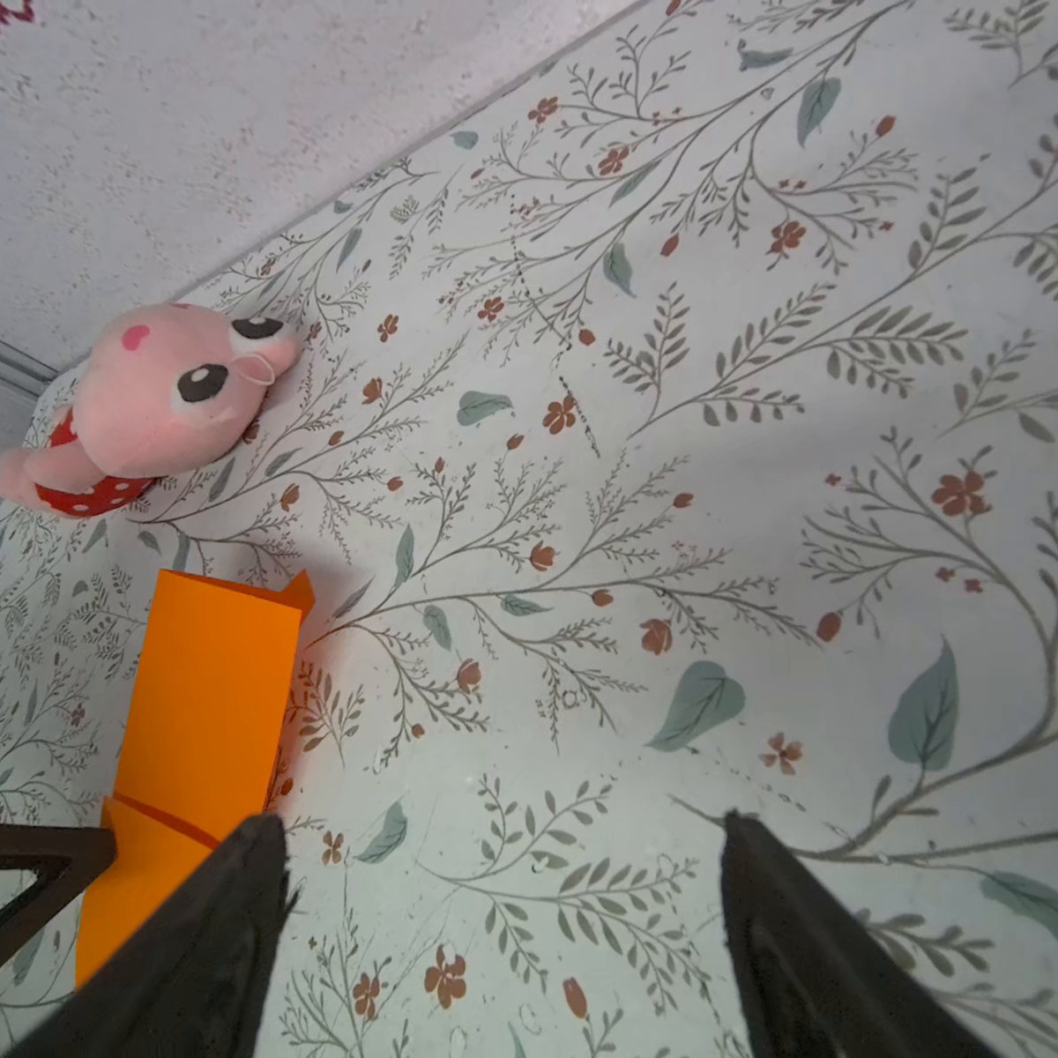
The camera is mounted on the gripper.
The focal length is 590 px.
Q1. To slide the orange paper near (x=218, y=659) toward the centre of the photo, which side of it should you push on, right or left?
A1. left

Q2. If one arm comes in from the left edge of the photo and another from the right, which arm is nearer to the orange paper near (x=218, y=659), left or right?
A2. left

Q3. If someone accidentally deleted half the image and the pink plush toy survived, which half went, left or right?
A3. right

